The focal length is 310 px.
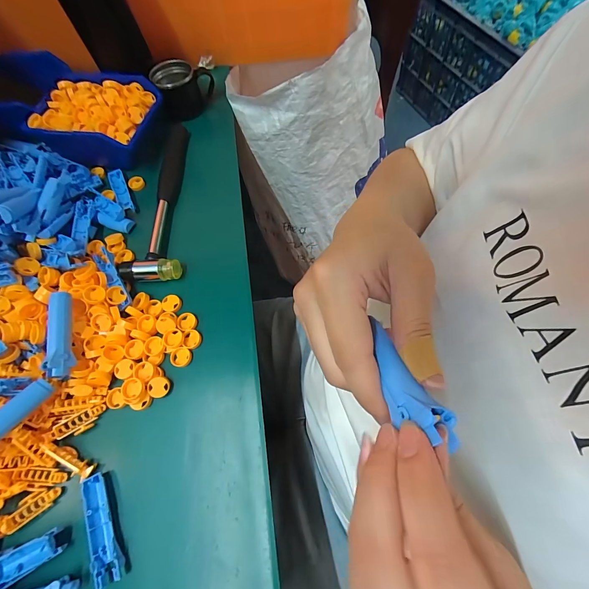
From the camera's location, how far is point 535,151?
0.185 metres

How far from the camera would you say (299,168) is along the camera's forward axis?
483 mm

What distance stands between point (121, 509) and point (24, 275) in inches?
9.66

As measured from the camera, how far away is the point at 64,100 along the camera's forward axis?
0.386m

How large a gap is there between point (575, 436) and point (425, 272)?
106 millimetres

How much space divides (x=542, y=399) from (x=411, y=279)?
9.7 cm

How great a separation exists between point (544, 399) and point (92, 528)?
0.335 metres

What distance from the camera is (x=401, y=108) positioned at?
1464 mm

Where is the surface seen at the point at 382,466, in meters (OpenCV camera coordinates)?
(0.034, 0.067, 0.120)

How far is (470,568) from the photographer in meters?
0.092

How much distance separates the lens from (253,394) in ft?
0.961

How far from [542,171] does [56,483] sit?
43.2cm

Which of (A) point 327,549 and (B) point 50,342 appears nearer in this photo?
(B) point 50,342

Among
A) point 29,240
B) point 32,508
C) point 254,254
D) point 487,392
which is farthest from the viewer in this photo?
point 254,254

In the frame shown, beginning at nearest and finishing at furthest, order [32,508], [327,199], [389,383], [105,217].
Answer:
[389,383], [32,508], [105,217], [327,199]

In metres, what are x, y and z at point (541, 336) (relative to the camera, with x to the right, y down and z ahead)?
(0.132, 0.023, 0.164)

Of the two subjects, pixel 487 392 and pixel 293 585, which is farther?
pixel 293 585

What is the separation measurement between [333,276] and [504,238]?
0.129 meters

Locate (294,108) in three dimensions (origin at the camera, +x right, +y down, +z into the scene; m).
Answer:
(0.000, -0.245, 0.403)

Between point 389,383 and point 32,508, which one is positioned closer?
point 389,383

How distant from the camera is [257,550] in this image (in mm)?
242

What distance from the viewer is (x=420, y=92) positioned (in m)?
1.363

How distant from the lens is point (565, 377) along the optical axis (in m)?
0.155
